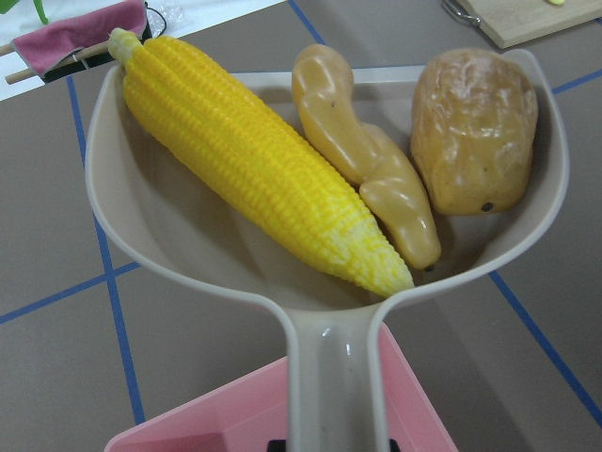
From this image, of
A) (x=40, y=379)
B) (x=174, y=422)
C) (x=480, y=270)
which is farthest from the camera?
(x=40, y=379)

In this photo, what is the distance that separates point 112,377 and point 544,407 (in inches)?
17.09

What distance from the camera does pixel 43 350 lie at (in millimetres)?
489

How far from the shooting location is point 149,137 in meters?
0.219

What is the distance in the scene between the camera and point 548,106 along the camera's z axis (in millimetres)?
181

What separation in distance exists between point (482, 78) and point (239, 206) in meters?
0.111

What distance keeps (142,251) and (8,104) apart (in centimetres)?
71.6

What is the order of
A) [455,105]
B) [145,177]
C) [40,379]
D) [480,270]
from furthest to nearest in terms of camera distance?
[40,379] > [145,177] > [455,105] > [480,270]

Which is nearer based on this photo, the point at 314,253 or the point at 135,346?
the point at 314,253

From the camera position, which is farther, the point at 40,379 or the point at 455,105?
the point at 40,379

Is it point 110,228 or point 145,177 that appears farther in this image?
point 145,177

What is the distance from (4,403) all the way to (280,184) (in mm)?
468

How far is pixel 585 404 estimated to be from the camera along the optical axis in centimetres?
40.8

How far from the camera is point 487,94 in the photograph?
0.170 m

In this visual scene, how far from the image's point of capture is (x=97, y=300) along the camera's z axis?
514mm

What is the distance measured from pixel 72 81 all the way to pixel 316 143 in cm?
68.3

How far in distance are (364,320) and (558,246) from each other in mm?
443

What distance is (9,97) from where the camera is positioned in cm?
72.6

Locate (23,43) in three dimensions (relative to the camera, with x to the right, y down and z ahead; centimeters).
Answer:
(-46.8, -31.2, 73.3)

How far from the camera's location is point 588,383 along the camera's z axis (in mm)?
417

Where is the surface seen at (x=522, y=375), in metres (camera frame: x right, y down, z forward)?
(0.216, 0.143, 0.426)

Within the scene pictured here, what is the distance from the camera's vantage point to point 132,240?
16.5cm

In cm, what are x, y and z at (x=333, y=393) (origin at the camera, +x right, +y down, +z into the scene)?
(1.0, 4.9, 13.2)
